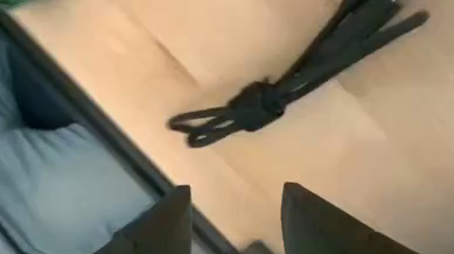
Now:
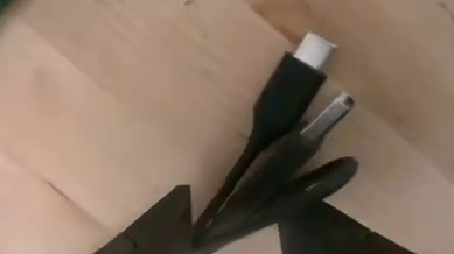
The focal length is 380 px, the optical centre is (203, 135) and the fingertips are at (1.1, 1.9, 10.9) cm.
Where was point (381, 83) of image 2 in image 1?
out of view
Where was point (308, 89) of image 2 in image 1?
out of view
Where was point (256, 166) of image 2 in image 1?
[343, 24]
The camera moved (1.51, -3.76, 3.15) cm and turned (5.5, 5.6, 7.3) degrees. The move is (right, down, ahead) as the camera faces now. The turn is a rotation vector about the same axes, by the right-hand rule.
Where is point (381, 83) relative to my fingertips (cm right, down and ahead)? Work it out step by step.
Same point in image 1: out of view, so can't triangulate
Estimated depth: about 9.0 cm
Right of the camera = (x - centre x) * depth / focal length = (381 - 203) * 9.0 / 380 = 4.2 cm
Down from the camera = (y - centre y) * depth / focal length = (83 - 135) * 9.0 / 380 = -1.2 cm
Offset = (right, down, depth) - fingertips = (4.2, -1.2, 9.0) - (1.1, 1.9, 10.9) = (3.1, -3.1, -1.9) cm
Between the fingers? no
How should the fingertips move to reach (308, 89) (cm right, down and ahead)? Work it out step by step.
Same point in image 1: out of view, so can't triangulate
Estimated depth: about 9.0 cm
Right of the camera = (x - centre x) * depth / focal length = (308 - 203) * 9.0 / 380 = 2.5 cm
Down from the camera = (y - centre y) * depth / focal length = (89 - 135) * 9.0 / 380 = -1.1 cm
Offset = (right, down, depth) - fingertips = (2.5, -1.1, 9.0) - (1.1, 1.9, 10.9) = (1.4, -3.0, -1.9) cm
Between the fingers? no
